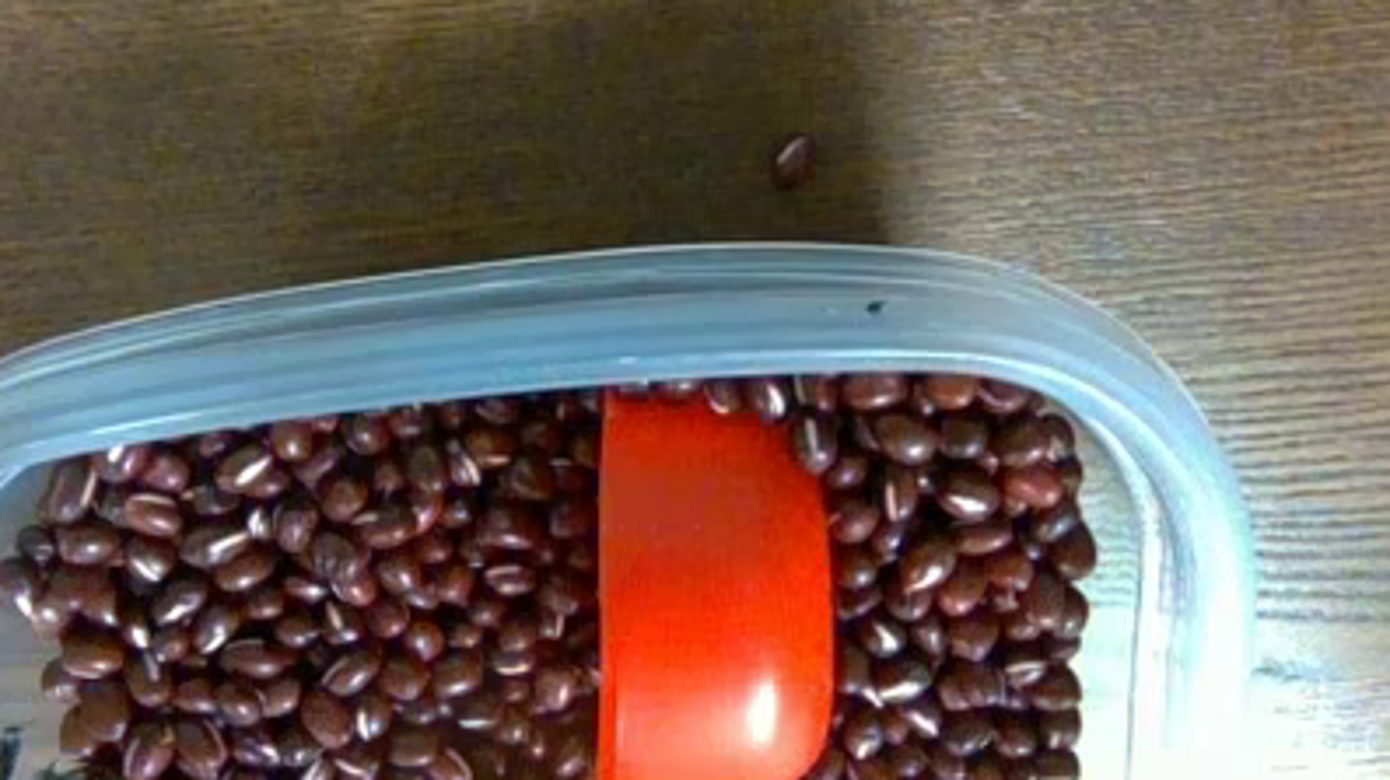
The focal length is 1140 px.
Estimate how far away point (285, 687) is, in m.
0.152
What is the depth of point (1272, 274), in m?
0.189
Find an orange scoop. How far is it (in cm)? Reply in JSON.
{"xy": [716, 526], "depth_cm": 13.8}
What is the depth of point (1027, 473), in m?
0.140
